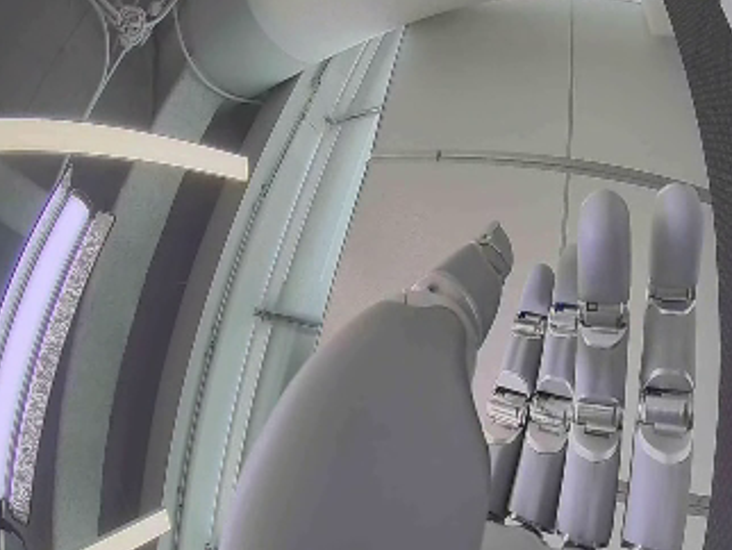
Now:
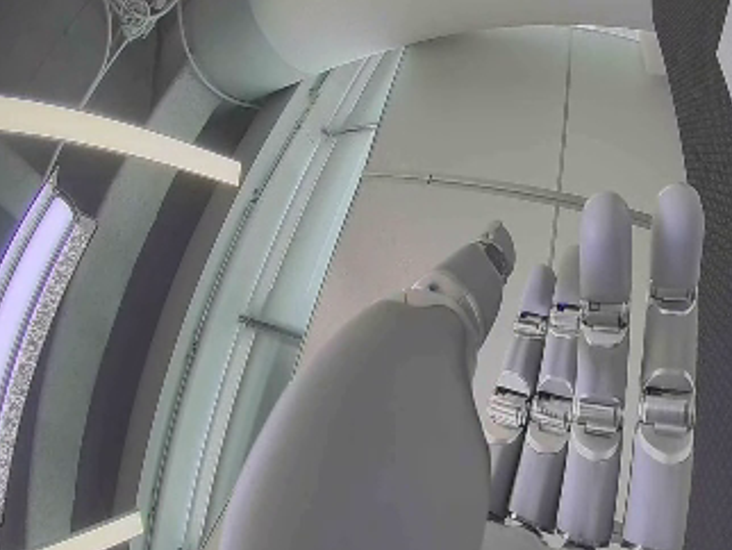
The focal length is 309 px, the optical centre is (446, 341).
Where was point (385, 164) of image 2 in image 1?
[392, 145]
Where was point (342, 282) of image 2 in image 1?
[356, 265]
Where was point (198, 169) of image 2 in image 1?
[206, 167]
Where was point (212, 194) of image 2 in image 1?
[221, 191]
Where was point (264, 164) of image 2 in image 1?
[271, 157]
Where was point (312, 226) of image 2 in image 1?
[322, 214]
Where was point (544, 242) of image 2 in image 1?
[555, 213]
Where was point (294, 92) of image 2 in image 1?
[296, 83]
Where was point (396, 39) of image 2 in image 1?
[395, 21]
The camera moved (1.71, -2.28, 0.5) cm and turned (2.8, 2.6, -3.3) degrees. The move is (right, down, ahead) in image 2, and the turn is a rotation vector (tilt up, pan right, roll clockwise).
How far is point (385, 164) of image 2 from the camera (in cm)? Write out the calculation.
In image 1: (392, 145)
Lens distortion: too large to triangulate
Estimated depth ≈ 136.8 cm
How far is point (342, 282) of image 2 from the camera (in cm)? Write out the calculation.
In image 1: (356, 265)
Lens distortion: too large to triangulate
Estimated depth ≈ 129.3 cm
